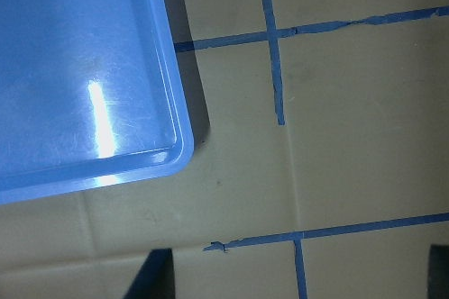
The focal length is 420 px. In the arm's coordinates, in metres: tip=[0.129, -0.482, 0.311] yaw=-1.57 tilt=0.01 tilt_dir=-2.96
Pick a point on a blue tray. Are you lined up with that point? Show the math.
Blue tray: pixel (82, 110)
Going straight down, the gripper lands at: (278, 121)
Gap right in the image ≈ -0.220 m
Gap up in the image ≈ 0.017 m
Image right, in the arm's axes = (cos(yaw), sin(yaw)) = (cos(-1.57), sin(-1.57)) = (0.001, -1.000)
Image up, in the arm's axes = (-sin(yaw), cos(yaw)) = (1.000, 0.001)
Move = gap right * image right + gap up * image up = -0.220 * (0.001, -1.000) + 0.017 * (1.000, 0.001) = (0.017, 0.220) m
Target = tip + move = (0.129, -0.482) + (0.017, 0.220) = (0.146, -0.262) m
Distance to move = sqrt(0.017^2 + 0.220^2) = 0.221 m
Lined up (within 0.02 m)? 0.221 >= 0.02, so no
